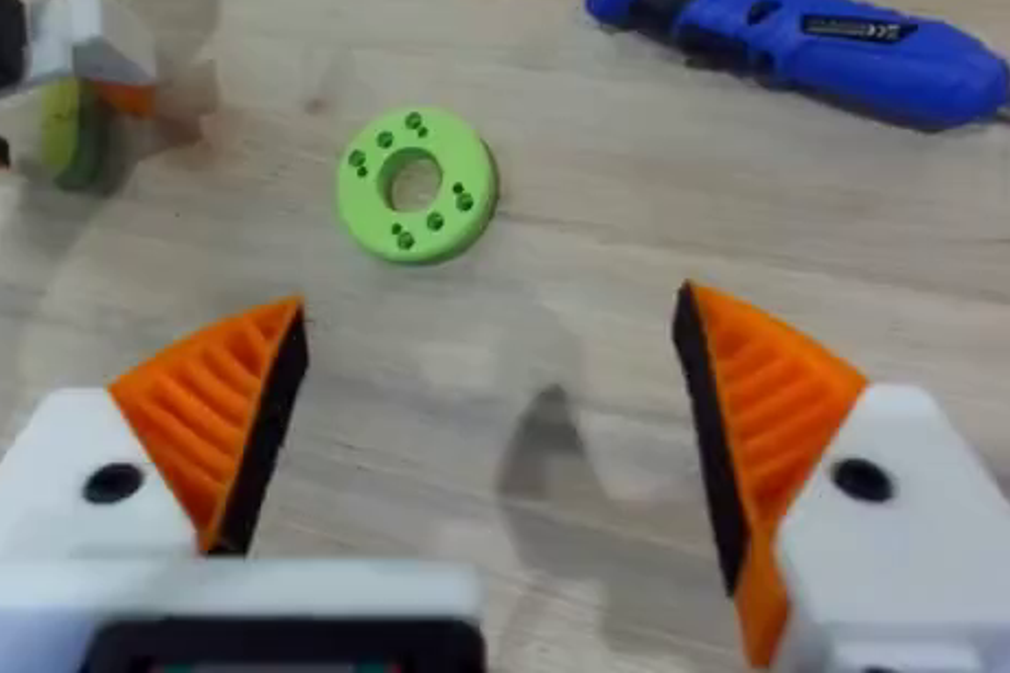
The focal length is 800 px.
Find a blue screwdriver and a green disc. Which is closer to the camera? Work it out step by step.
Blue screwdriver: at (888, 62), depth ≈ 37.7 cm
Green disc: at (406, 235), depth ≈ 43.8 cm
Comparison: 37.7 < 43.8
Closer to the camera: blue screwdriver
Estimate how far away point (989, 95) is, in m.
0.368
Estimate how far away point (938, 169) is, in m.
0.398
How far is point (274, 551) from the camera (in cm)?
43.6
